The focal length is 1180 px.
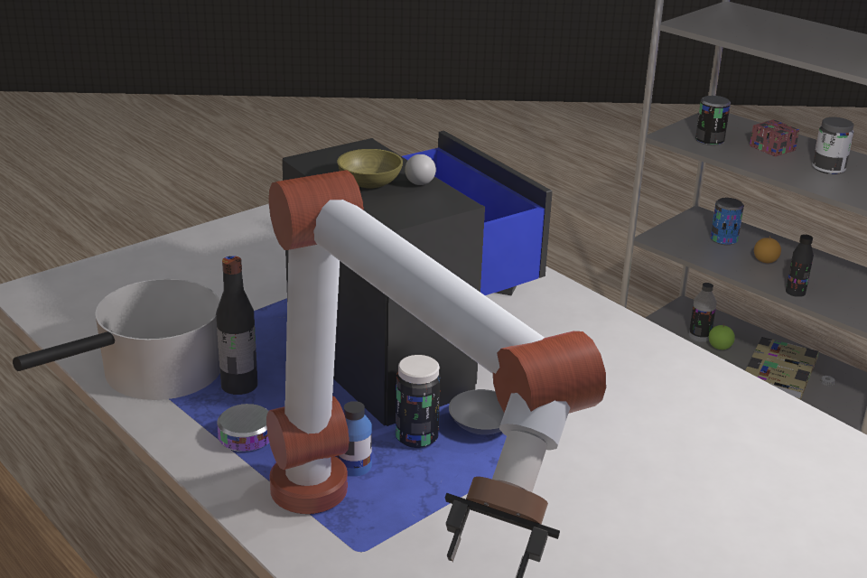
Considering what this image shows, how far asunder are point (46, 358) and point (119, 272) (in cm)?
53.0

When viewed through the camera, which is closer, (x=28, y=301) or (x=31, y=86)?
(x=28, y=301)

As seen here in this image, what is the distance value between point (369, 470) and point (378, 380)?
0.148m

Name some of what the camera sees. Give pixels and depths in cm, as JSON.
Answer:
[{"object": "bowl", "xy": [477, 411], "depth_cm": 189.3}, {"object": "pot", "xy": [150, 358], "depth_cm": 186.3}]

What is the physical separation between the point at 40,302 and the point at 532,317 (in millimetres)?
902

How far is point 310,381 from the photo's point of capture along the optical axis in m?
1.564

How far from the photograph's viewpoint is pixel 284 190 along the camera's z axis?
4.581 feet

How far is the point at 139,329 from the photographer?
204.2cm

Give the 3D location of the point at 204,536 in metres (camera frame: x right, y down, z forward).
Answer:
(-0.495, 0.536, 2.557)

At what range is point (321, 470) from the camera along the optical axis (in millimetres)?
1665

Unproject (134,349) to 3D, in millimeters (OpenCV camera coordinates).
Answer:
(-470, 96, 1858)

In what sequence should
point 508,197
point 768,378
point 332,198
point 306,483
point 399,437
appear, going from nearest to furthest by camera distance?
point 332,198 → point 306,483 → point 399,437 → point 508,197 → point 768,378

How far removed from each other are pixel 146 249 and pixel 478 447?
902mm

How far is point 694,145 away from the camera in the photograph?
2999 millimetres

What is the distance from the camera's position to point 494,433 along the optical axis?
1849mm

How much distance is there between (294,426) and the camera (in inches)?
63.62

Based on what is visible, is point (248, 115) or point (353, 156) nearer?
point (353, 156)

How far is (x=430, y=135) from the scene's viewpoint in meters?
4.647
